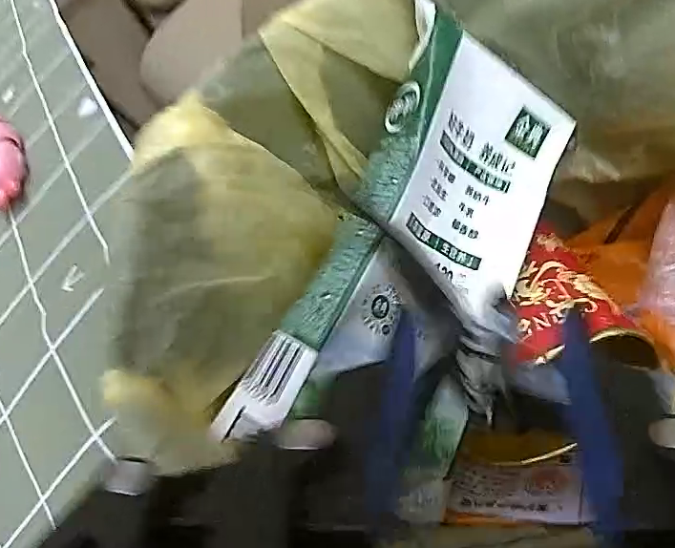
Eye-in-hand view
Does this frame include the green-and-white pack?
Yes.
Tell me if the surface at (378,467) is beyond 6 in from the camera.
No.
